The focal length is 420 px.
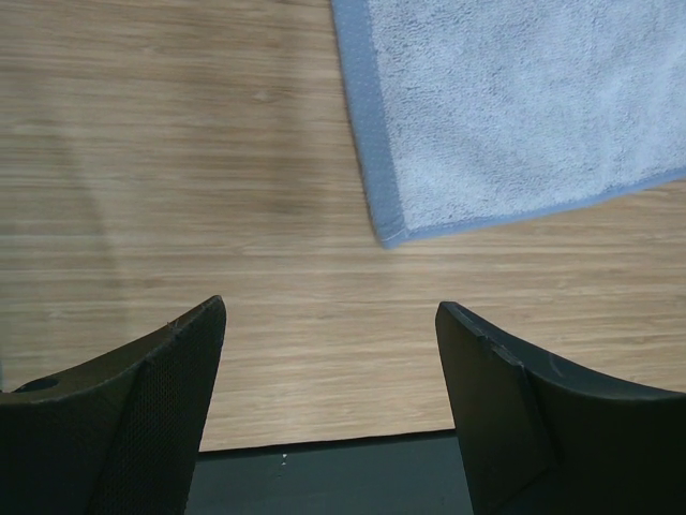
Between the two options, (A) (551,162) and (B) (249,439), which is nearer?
(A) (551,162)

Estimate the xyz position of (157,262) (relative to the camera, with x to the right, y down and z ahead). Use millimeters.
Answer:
(-92, 1, 207)

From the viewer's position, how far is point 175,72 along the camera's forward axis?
178 millimetres

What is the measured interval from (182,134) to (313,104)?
0.060m

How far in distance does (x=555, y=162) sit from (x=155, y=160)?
0.202 metres

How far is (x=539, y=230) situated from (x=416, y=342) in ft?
0.316

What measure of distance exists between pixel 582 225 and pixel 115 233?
252 millimetres

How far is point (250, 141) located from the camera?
7.63 inches

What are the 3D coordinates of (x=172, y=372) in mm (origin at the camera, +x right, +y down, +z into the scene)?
(-41, 27, 100)

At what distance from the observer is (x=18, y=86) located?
170 millimetres

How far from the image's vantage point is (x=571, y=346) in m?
0.276

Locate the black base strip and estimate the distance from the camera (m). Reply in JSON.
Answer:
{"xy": [321, 477], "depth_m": 0.276}

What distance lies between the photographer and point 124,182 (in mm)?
191

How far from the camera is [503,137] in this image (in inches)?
8.44

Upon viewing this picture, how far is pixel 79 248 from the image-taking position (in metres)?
0.198

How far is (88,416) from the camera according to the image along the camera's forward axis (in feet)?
0.217

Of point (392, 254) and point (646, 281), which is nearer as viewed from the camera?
point (392, 254)
